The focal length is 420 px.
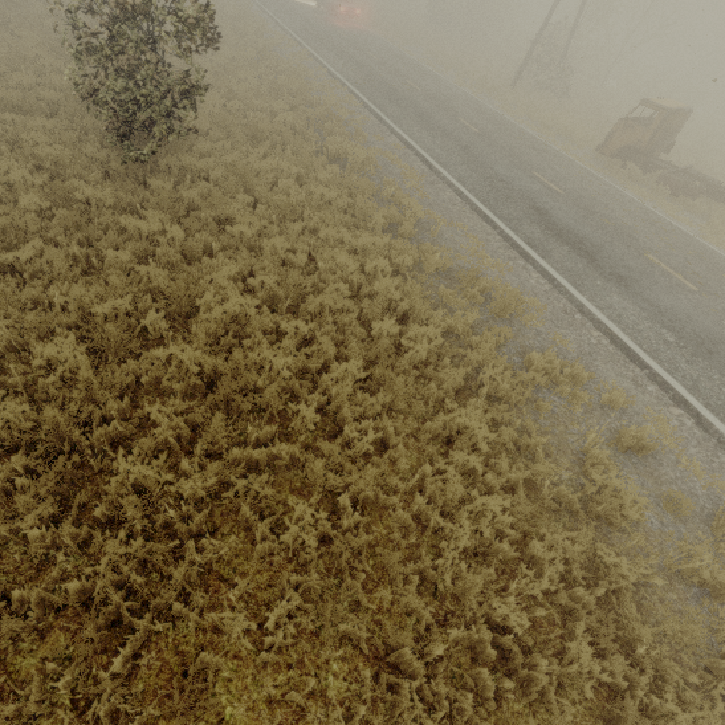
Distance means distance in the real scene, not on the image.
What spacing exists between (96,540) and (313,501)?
2331 mm

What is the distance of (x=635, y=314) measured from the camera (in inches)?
377

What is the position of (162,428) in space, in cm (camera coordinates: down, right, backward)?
(84, -257, -534)

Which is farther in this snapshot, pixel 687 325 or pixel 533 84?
pixel 533 84

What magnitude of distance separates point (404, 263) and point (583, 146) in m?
15.2

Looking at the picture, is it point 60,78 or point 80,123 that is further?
point 60,78

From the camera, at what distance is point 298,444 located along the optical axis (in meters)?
5.65

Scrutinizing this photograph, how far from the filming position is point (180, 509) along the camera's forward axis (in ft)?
16.2

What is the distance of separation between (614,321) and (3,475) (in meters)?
10.6

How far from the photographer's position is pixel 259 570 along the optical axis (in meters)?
4.73

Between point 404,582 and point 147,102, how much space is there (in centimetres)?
944

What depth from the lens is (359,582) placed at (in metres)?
4.64

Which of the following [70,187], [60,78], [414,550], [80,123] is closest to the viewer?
[414,550]

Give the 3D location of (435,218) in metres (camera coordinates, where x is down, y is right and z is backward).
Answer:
(-3.84, 1.90, -11.17)

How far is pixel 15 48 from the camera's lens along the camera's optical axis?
12.6 metres

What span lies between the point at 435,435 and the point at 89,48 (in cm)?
1079

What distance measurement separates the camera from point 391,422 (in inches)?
241

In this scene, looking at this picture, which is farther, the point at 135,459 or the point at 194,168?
the point at 194,168

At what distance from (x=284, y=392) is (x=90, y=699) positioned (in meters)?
3.55

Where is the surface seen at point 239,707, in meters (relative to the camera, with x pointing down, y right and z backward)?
(3.05, -1.11, -3.86)

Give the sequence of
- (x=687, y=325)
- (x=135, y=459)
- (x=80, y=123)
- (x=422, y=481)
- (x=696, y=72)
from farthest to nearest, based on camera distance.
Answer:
(x=696, y=72) > (x=80, y=123) > (x=687, y=325) > (x=422, y=481) > (x=135, y=459)

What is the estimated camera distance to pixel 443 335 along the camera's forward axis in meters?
8.09

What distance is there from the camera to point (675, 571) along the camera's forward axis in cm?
577
